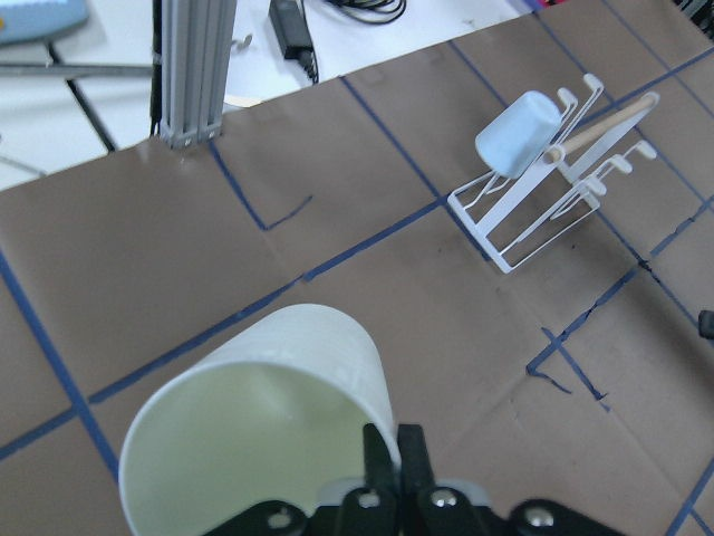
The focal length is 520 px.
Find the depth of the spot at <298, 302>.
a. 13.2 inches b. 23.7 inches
b
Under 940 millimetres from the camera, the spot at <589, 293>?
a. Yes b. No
a
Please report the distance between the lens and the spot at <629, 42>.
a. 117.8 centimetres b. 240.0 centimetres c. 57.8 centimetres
a
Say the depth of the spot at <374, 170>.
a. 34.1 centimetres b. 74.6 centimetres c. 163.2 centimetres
b
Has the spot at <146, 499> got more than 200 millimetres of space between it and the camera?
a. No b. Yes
a
